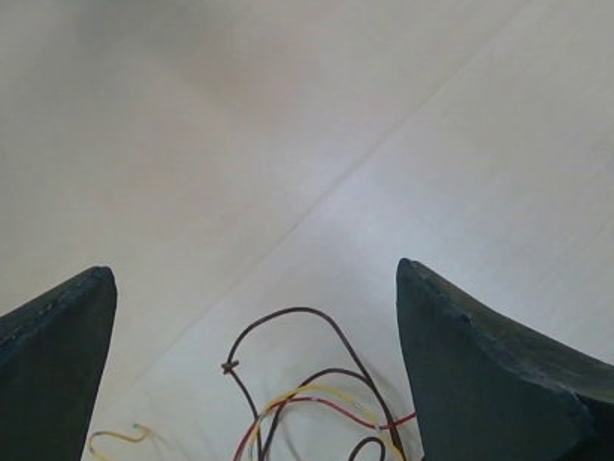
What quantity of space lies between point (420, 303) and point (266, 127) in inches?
8.50

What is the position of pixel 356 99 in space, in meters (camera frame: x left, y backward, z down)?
(-0.026, -0.313, -0.070)

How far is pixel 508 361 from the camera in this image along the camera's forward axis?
0.284ft

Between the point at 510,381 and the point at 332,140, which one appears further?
the point at 332,140

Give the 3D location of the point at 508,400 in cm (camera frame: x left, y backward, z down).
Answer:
(-2.7, -8.2, 2.3)

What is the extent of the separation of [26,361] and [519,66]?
262 mm

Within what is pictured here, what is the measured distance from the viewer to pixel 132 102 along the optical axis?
1.225ft

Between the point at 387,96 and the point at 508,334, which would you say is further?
the point at 387,96

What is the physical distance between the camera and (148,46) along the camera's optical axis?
386 mm

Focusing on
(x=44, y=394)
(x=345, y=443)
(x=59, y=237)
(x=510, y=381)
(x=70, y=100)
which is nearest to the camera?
(x=510, y=381)

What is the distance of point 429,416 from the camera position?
0.12m

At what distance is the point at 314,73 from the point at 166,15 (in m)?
0.13

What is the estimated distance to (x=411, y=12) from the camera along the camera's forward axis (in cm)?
32.0

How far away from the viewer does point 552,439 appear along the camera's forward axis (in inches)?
2.72

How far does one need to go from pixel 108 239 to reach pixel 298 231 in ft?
0.39

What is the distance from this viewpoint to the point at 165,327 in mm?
306

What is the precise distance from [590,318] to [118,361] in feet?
0.74

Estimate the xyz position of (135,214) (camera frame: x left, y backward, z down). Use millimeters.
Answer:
(100, -340, -10)

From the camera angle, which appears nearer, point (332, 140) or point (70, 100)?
point (332, 140)

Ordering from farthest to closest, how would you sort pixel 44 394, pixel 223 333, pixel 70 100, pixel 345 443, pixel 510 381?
pixel 70 100 → pixel 223 333 → pixel 345 443 → pixel 44 394 → pixel 510 381

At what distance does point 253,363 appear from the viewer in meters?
0.28

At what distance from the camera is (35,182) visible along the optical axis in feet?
1.25

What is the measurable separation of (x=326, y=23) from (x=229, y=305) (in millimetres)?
170
